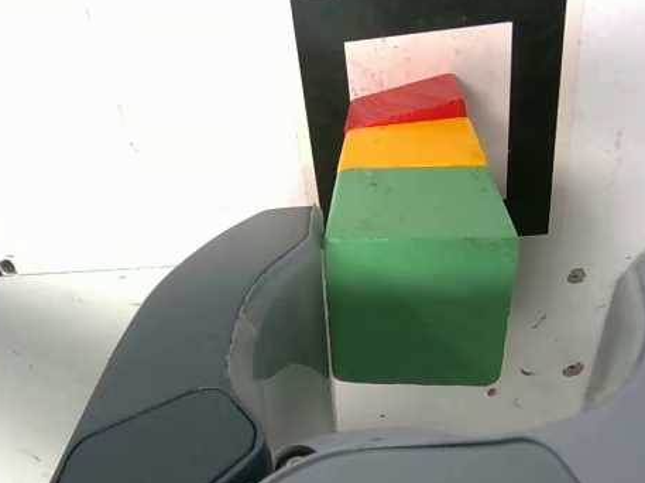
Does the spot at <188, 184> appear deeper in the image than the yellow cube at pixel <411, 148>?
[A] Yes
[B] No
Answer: A
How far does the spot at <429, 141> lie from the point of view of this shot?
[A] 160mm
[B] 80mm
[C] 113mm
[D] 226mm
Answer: A
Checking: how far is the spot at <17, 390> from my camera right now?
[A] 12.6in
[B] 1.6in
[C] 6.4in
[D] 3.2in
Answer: A
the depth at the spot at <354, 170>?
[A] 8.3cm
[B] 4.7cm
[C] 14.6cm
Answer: C
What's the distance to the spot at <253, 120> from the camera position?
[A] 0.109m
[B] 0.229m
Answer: B
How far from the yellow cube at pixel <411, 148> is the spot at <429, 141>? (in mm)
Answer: 7mm
